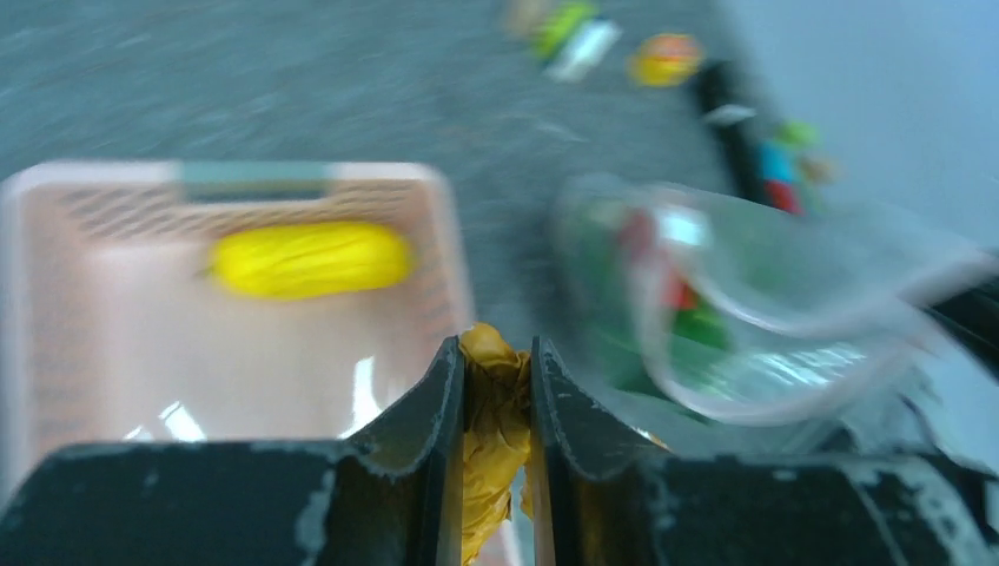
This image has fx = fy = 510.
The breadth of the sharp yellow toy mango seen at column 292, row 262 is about 0.045 metres.
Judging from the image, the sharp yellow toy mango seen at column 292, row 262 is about 0.123 metres long.
